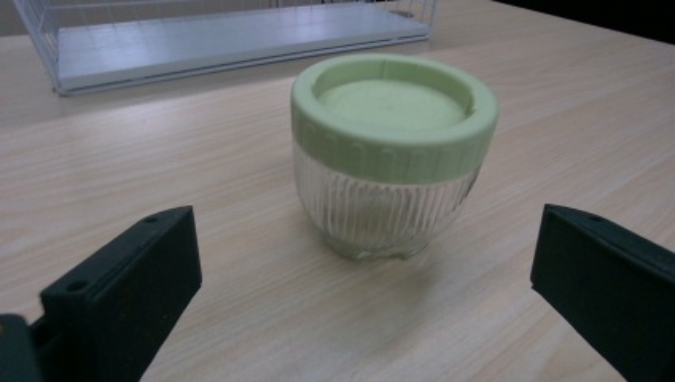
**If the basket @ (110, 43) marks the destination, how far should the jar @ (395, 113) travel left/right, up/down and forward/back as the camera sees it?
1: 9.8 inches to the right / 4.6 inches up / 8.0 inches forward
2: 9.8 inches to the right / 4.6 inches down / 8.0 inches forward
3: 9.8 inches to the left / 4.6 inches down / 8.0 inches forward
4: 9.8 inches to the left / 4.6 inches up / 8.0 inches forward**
4

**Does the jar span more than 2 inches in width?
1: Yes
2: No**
1

